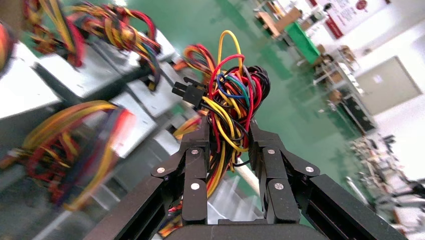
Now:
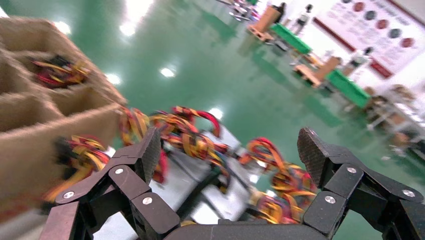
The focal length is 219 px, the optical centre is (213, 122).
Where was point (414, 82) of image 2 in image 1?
[358, 45]
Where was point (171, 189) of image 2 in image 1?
[90, 75]
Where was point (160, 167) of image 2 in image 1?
[75, 49]
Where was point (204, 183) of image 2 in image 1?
[130, 77]
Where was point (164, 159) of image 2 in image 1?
[80, 43]
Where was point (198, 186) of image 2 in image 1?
[123, 78]
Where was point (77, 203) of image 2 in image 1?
on the gripper
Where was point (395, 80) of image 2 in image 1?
[343, 41]
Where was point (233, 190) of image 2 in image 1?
[162, 90]
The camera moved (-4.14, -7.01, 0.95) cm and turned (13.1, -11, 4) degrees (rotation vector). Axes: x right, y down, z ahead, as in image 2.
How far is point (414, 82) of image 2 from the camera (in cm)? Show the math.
Match in image 1: (358, 45)
Lens distortion: small
Without the rotation = (358, 45) rotated by (-13.1, 11, -4) degrees = (411, 78)
Parallax in y = 78 − 82 = -4 px, too small to triangulate
Depth by eye ≈ 331.4 cm
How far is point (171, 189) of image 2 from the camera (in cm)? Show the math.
Match in image 1: (90, 75)
Lens distortion: small
Without the rotation = (90, 75) rotated by (-13.1, 11, -4) degrees = (141, 134)
Parallax in y = 134 − 189 = -55 px
Pixels from centre = 134 − 122 = 12 px
Depth = (focal length × move down − pixels from centre × move ahead) / parallax = (219 × (-7.01) − 12 × 0.95) / (-55) = (-1535.19 − 11.4) / (-55) = -1546.59 / (-55) = 28.1 cm
